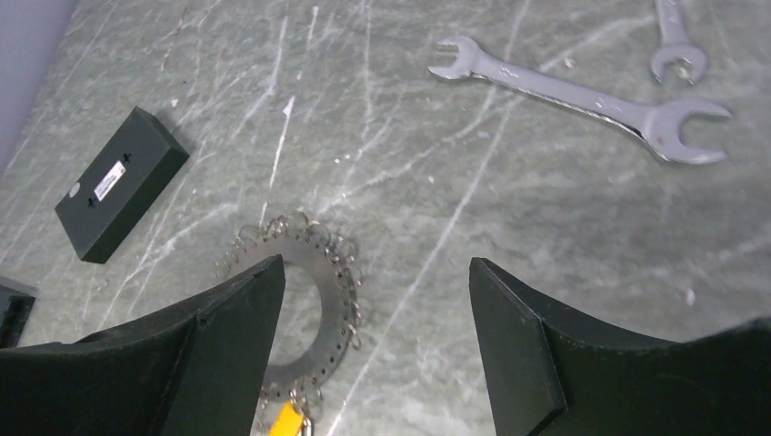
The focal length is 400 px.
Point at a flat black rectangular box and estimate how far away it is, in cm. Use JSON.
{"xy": [121, 181], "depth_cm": 43.1}
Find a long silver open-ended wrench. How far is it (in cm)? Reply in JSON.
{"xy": [581, 101], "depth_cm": 28.9}
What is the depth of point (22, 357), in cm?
4.4
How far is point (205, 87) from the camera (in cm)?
46.1
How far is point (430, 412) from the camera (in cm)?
27.2
